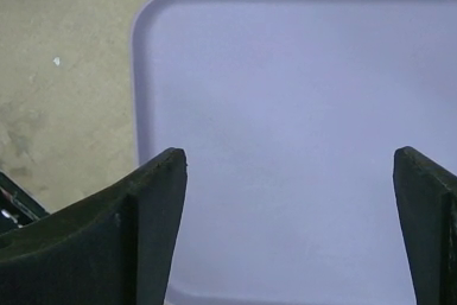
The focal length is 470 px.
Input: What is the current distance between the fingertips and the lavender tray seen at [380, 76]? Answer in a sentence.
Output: The straight-line distance between the gripper tips and the lavender tray seen at [380, 76] is 0.159 m.
